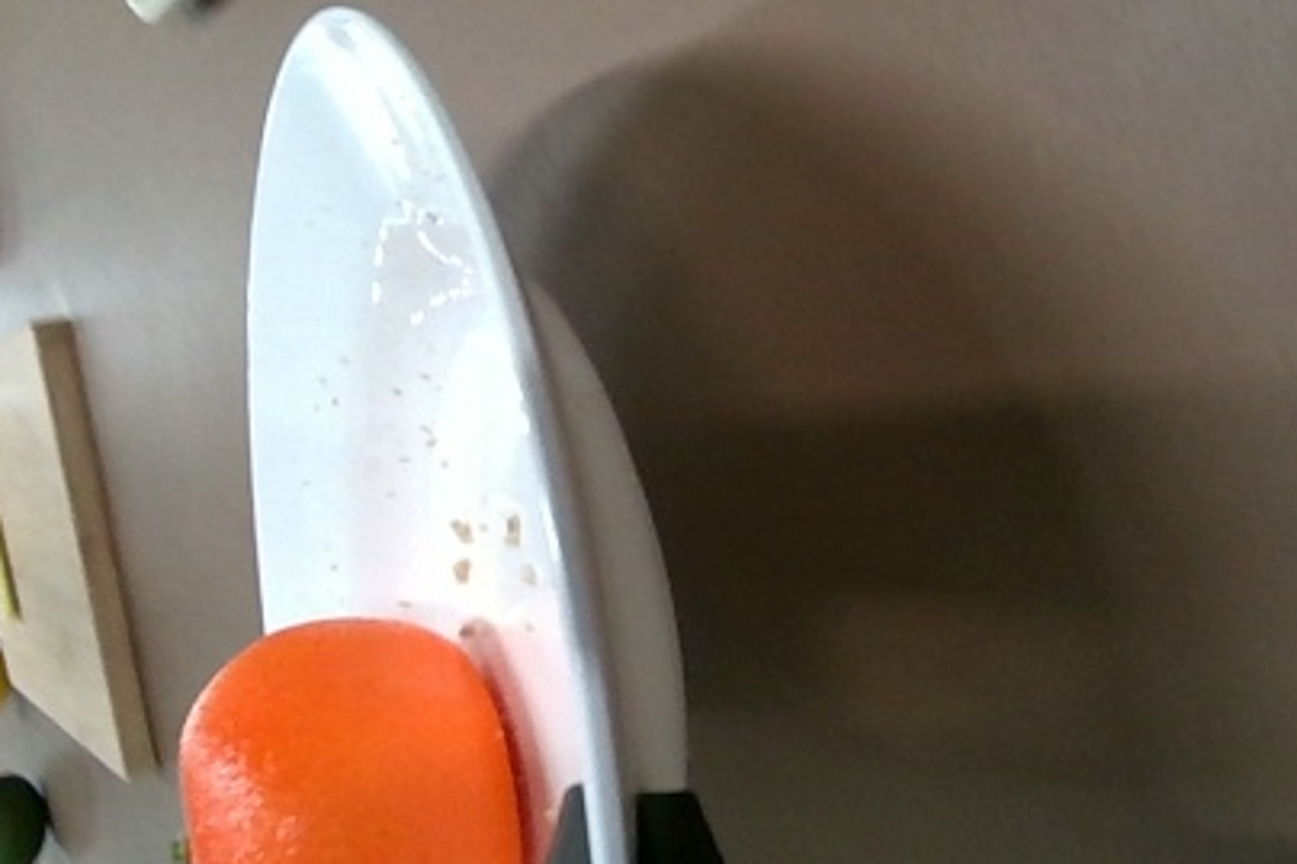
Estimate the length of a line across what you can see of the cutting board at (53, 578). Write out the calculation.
Physical size ≈ 22.9 cm
Opposite edges: (9, 338), (85, 745)
Size in the image = √((85 - 9)² + (745 - 338)²) = 414 px
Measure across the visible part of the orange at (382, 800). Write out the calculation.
Physical size ≈ 5.7 cm
Opposite edges: (189, 827), (513, 783)
Size in the image = √((513 - 189)² + (827 - 783)²) = 327 px
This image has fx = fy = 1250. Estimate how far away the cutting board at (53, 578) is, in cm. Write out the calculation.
Distance from the camera = focal length × physical size / size in the image = 1250 × 22.9 / 414 = 69.1 cm
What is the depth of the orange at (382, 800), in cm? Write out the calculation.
Distance from the camera = focal length × physical size / size in the image = 1250 × 5.7 / 327 = 21.8 cm
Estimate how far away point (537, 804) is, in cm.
21.9
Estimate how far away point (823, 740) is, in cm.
22.1
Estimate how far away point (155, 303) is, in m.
0.488
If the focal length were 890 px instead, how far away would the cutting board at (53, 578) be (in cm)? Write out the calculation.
Distance from the camera = focal length × physical size / size in the image = 890 × 22.9 / 414 = 49.2 cm
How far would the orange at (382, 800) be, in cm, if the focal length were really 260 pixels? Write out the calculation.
Distance from the camera = focal length × physical size / size in the image = 260 × 5.7 / 327 = 4.5 cm
